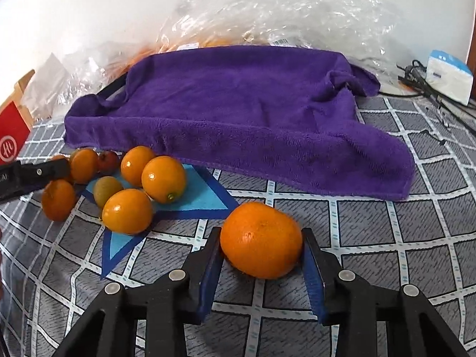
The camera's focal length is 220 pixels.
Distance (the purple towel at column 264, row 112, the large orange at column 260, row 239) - 145 mm
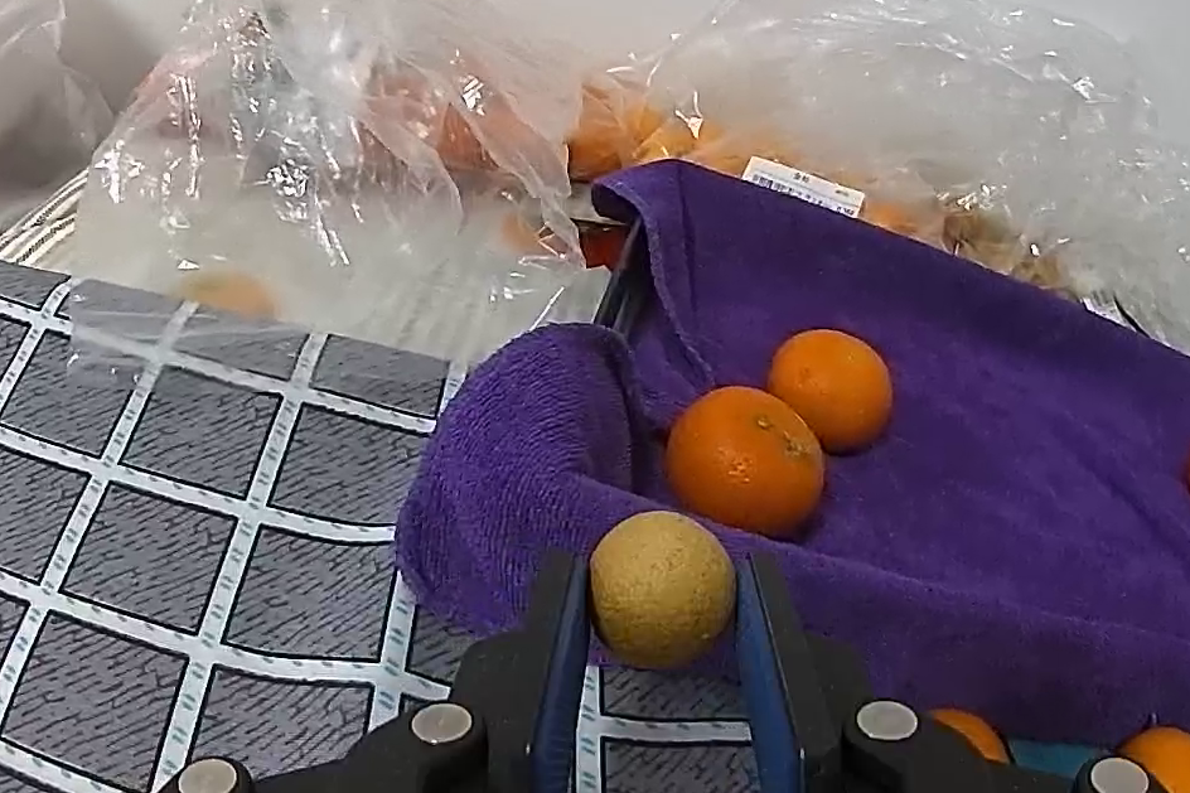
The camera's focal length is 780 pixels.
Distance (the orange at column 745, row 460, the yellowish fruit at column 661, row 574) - 79 mm
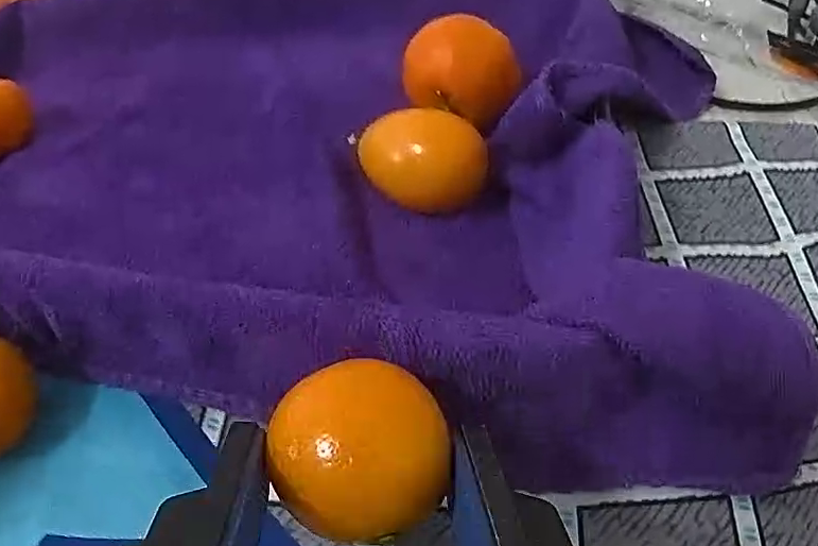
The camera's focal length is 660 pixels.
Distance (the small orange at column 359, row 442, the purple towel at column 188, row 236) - 123 mm
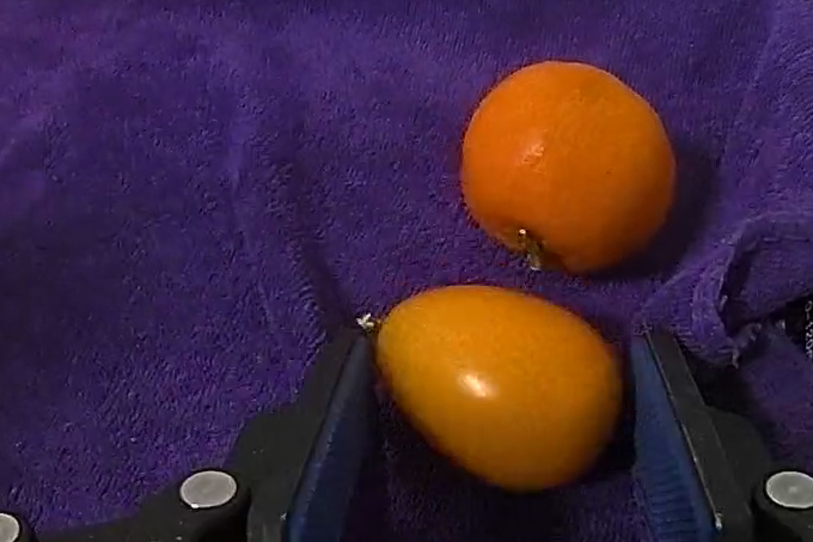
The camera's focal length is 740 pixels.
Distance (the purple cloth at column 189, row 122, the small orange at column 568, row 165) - 107 mm
